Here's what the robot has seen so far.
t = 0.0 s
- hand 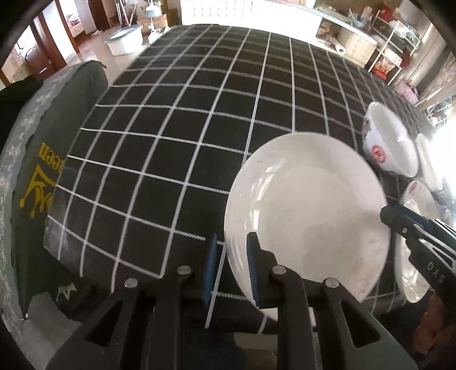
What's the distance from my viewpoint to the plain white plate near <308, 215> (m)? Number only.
0.149
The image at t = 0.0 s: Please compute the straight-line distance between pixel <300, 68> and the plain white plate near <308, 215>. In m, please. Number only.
0.275
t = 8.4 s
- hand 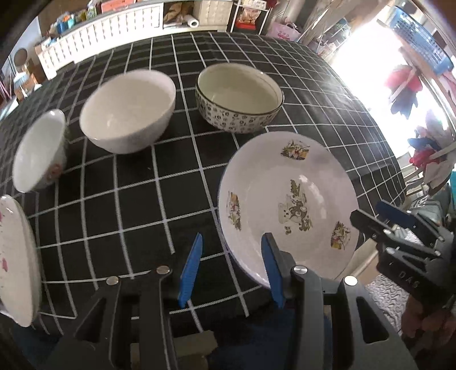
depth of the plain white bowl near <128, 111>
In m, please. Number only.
0.179
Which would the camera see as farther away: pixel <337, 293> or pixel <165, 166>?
pixel <165, 166>
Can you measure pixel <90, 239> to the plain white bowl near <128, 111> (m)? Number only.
0.162
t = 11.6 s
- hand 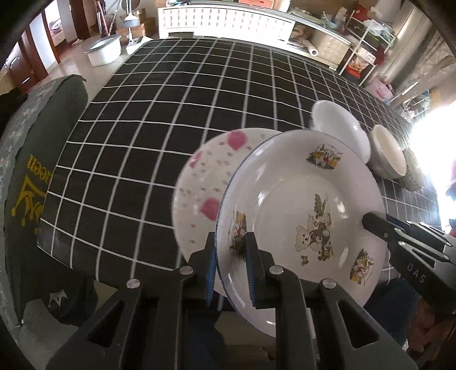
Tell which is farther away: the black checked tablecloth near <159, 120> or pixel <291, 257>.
black checked tablecloth near <159, 120>
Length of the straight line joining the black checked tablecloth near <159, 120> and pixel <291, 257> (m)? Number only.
0.249
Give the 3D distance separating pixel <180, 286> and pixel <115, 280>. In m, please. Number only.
0.159
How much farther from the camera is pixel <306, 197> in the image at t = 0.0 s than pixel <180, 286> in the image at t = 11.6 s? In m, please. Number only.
0.088
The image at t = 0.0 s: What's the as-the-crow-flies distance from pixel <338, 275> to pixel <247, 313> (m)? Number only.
0.100
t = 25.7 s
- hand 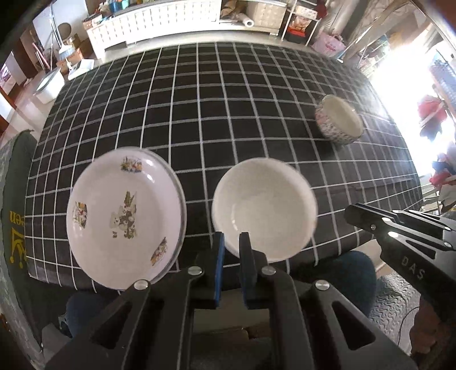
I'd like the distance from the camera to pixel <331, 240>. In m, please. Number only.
0.250
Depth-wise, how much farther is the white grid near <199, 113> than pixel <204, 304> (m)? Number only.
0.223
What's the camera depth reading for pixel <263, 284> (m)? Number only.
0.071
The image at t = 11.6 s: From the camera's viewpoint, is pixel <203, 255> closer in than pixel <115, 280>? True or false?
True
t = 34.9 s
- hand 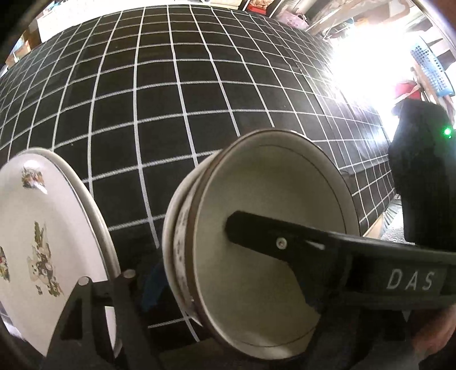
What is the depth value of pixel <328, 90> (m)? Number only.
0.454
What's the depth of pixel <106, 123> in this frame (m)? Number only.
0.187
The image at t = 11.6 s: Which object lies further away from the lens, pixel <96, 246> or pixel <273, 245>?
pixel <96, 246>
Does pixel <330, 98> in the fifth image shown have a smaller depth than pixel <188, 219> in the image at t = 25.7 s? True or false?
False
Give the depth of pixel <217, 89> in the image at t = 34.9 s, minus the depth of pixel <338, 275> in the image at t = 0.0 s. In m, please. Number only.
0.127
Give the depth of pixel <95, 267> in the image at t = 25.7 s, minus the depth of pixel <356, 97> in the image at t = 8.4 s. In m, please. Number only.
-0.201
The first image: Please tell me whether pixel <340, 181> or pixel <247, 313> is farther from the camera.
pixel <340, 181>
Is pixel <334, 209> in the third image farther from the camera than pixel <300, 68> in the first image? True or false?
False
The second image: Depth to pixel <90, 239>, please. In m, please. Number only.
0.143
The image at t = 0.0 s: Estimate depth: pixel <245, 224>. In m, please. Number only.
0.134
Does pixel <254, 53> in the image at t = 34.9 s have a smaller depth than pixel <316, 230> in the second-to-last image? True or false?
False
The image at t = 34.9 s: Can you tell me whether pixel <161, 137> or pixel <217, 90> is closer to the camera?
pixel <161, 137>
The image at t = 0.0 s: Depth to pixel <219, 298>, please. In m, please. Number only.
0.138
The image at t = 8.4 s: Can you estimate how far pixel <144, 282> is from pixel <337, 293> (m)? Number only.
0.089
